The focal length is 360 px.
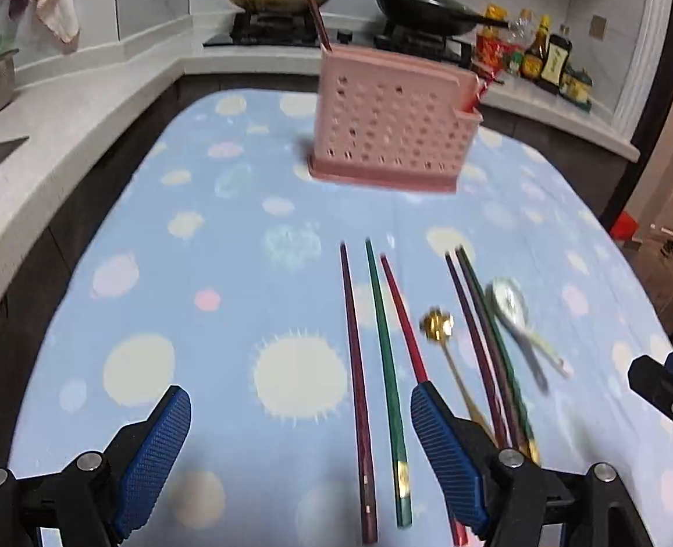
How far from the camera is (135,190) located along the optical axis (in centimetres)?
33.4

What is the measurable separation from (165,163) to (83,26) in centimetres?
53.4

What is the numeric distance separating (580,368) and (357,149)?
1.028 ft

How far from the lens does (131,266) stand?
0.259m

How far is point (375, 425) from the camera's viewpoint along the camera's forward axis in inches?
8.20

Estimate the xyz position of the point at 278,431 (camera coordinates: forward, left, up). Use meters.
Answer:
(0.195, 0.033, -0.093)

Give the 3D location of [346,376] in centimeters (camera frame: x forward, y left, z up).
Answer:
(22.9, -0.8, -6.8)

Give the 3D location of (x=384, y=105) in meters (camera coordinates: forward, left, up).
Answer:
(0.333, -0.052, 0.170)

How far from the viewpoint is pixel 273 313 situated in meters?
0.254

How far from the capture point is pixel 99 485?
2.22 inches

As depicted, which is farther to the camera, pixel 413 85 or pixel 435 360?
pixel 413 85

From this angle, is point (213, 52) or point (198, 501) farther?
point (213, 52)

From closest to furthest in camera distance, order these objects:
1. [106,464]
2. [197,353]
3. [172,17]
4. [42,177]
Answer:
[106,464] < [197,353] < [42,177] < [172,17]

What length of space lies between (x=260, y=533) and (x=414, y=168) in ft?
1.234

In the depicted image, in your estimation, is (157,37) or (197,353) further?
(157,37)

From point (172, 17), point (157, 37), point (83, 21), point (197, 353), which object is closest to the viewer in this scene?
point (197, 353)

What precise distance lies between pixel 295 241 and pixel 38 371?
237 mm

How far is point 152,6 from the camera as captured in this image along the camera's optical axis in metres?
0.641

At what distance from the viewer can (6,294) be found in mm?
202

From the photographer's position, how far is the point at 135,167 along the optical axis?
443 mm

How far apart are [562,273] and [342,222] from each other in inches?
10.17

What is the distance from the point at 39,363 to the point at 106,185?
0.270m

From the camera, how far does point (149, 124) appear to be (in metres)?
0.483
